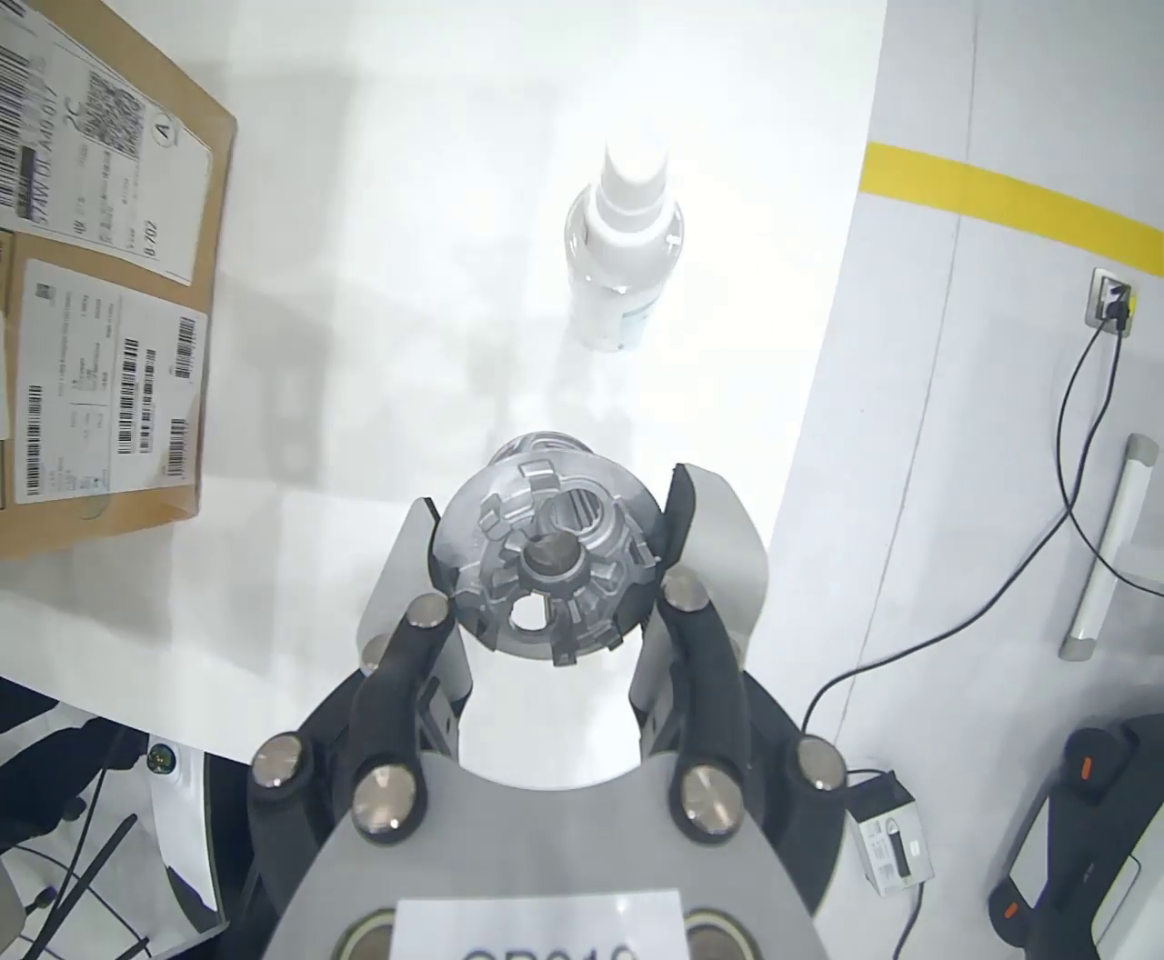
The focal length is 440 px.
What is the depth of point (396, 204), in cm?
23.0
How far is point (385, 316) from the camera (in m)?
0.24
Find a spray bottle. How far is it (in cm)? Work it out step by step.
Pixel: (623, 265)
Edge pixels: (567, 215), (674, 268)
Size in pixels = √((674 − 567)² + (268 − 215)²) = 119 px
Actual size ≈ 3.8 cm
Depth = focal length × actual size ÷ size in pixels = 440 × 3.8 ÷ 119 = 14.1 cm
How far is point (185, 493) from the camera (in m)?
0.26
